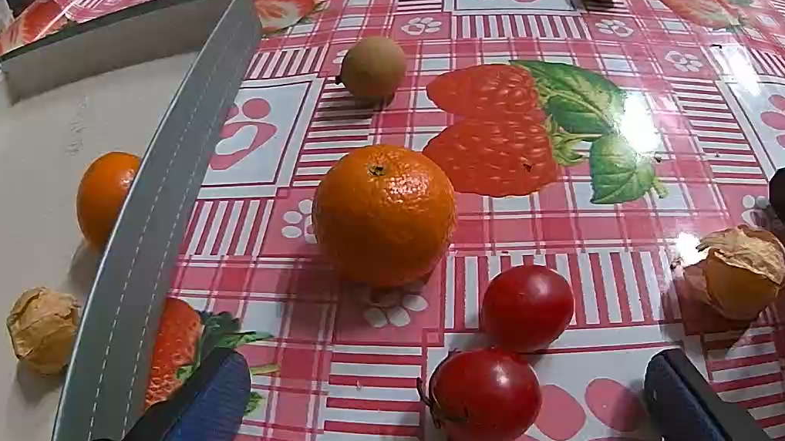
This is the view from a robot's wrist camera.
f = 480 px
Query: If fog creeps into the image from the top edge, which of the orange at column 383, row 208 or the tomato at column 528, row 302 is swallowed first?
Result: the orange
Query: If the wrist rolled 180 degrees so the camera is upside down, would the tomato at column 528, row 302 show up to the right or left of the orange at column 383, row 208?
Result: left
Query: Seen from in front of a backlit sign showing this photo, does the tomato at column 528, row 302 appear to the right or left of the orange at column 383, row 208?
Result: right
